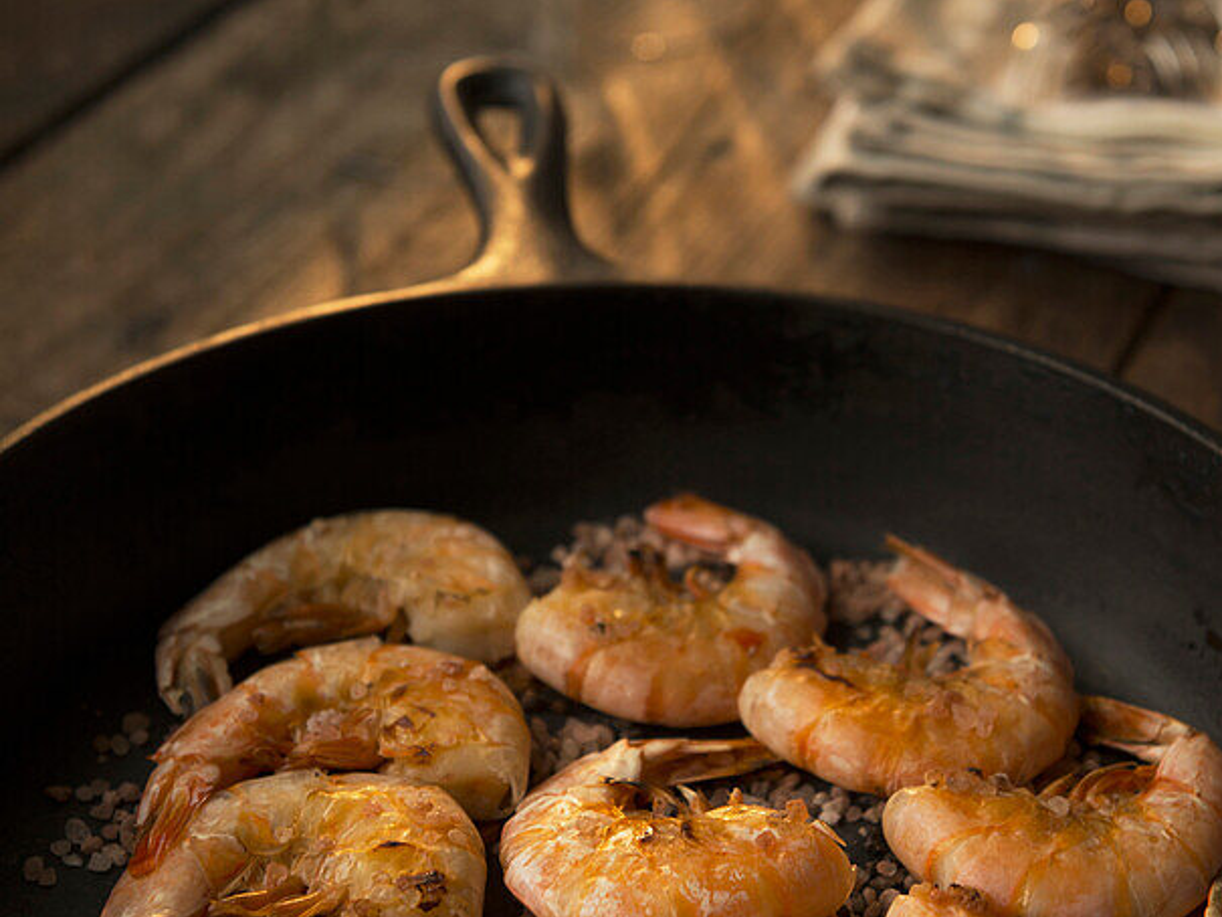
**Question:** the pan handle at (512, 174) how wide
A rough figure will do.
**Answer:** 3 cm

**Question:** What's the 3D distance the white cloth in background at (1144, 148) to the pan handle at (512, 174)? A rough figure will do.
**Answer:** 20 cm

